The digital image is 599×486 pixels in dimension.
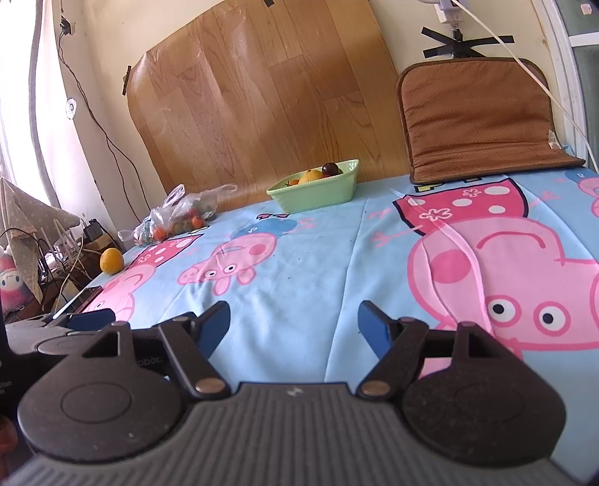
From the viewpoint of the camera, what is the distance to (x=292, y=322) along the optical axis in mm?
233

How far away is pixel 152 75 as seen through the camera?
62.1 centimetres

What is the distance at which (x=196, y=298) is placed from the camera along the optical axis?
0.321 metres

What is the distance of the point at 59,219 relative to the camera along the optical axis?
2.207 ft

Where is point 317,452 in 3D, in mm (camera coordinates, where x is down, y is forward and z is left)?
(34, 35, -4)

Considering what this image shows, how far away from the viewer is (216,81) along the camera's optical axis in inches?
23.16

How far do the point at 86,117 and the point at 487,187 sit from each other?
1081mm

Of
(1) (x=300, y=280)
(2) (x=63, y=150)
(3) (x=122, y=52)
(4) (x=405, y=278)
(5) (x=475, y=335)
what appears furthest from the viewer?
(2) (x=63, y=150)

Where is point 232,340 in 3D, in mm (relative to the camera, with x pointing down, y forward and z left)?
(90, 236, 53)

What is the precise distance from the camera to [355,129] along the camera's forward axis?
560mm

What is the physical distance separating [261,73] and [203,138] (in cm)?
24.3

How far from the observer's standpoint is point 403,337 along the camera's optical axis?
0.080 m

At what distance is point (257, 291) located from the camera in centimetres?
29.7

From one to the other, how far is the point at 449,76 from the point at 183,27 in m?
0.644

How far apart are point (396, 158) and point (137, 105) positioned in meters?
0.742

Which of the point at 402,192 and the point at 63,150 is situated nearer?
the point at 402,192

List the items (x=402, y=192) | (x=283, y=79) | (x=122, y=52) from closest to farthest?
(x=402, y=192), (x=283, y=79), (x=122, y=52)

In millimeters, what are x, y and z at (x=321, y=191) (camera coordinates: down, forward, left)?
(-81, 462, -50)

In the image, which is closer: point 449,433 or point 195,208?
point 449,433

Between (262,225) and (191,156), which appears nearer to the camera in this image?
(262,225)

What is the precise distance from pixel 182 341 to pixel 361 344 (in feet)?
0.472

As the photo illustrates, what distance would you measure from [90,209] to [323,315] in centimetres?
93.7

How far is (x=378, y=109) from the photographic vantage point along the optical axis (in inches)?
20.45
